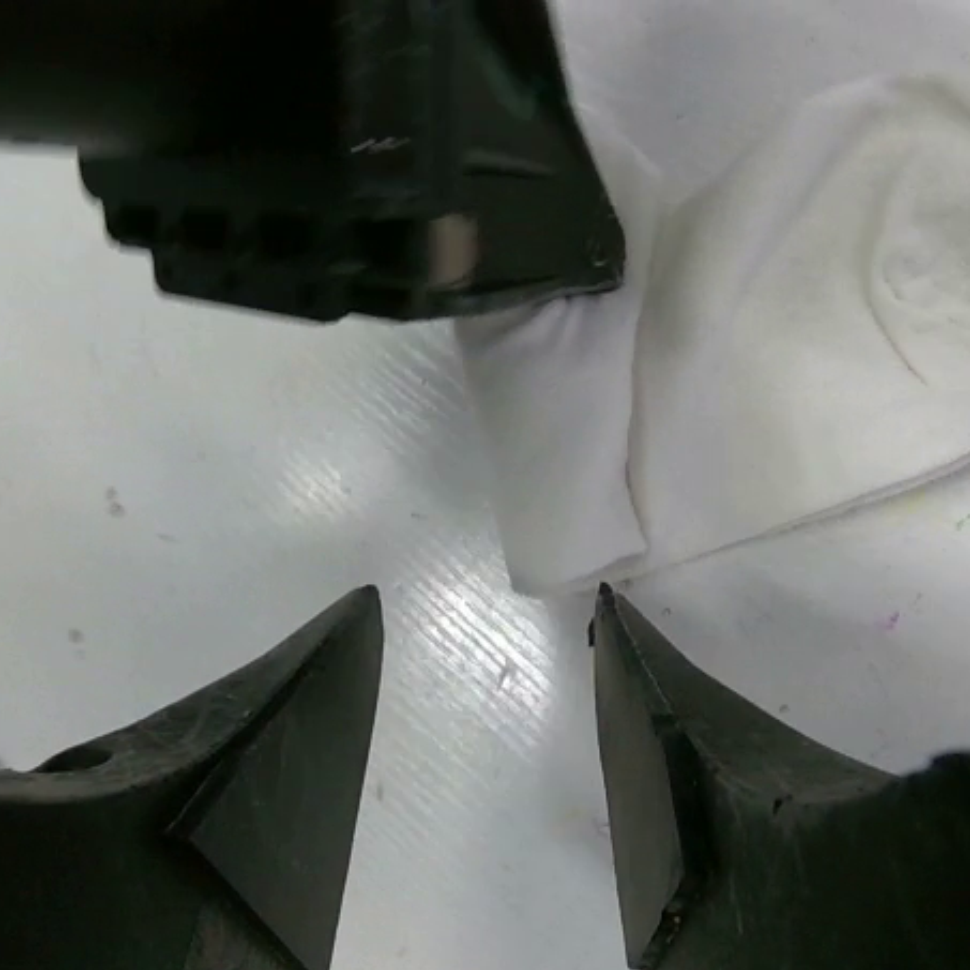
Is the plain white fabric sock at (904, 288) located at the right of the gripper, in this picture?
Yes.

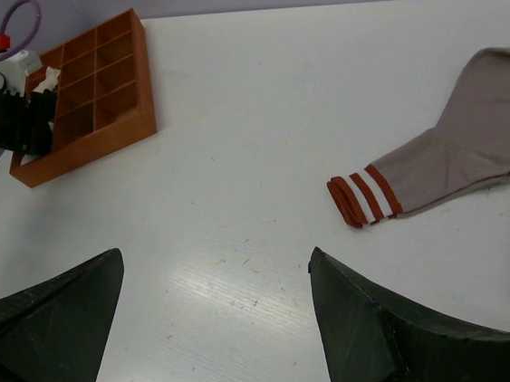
Is the tan sock located at the right of the gripper, in this picture?
Yes.

